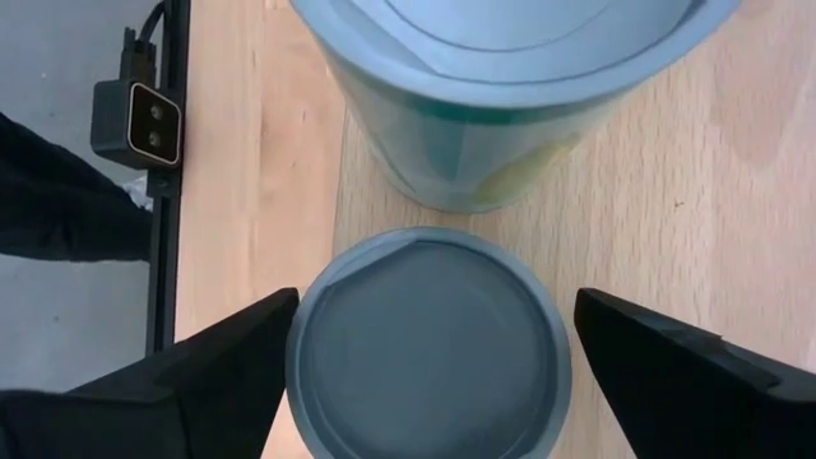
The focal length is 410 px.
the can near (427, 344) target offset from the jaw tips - left: 0.5 cm, down: 0.6 cm, back: 1.0 cm
